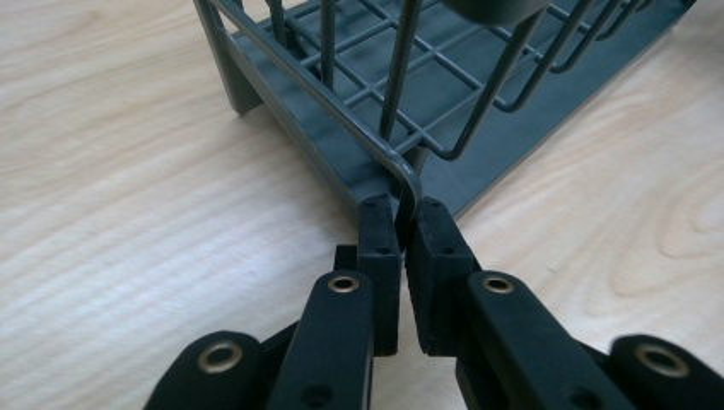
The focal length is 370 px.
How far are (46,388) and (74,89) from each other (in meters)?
0.115

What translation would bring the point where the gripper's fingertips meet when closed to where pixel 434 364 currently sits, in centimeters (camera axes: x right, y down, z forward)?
(1.2, 4.3, 0.3)

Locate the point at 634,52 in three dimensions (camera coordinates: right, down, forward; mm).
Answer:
(133, -74, 177)

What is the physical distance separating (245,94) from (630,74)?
0.633 feet

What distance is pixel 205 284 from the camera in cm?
12.0

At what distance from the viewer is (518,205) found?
14.5 centimetres

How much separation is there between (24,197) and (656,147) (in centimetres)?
25.6

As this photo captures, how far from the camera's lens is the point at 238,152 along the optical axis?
146mm

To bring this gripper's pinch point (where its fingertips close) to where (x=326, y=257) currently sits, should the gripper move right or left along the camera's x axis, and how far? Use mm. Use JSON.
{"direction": "left", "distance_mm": 22}

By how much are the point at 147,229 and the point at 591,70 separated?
194mm

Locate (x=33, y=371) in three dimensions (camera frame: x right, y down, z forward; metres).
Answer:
(-0.093, 0.047, 0.104)

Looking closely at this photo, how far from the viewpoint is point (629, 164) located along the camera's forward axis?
0.526ft

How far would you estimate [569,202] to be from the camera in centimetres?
14.8

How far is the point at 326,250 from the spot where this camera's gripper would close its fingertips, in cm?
3.0

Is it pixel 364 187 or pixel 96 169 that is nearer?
pixel 364 187

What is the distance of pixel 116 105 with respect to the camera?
15.1 centimetres

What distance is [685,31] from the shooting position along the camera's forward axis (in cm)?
21.5

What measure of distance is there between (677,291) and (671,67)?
0.434 ft

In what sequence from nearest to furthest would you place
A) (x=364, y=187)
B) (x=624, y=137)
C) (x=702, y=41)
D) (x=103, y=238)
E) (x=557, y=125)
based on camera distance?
(x=364, y=187), (x=103, y=238), (x=557, y=125), (x=624, y=137), (x=702, y=41)

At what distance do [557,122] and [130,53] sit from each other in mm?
185

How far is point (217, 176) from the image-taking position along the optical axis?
14.0cm

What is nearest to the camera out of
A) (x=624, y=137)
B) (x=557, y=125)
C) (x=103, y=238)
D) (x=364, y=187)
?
(x=364, y=187)

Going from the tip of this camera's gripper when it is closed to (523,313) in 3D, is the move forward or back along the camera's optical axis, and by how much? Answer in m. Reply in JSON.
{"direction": "back", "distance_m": 0.053}

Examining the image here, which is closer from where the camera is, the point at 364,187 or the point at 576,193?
the point at 364,187

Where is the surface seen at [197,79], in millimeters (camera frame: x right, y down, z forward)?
(-72, -55, 162)

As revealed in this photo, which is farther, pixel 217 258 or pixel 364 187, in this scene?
pixel 217 258

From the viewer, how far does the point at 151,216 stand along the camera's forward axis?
0.425ft
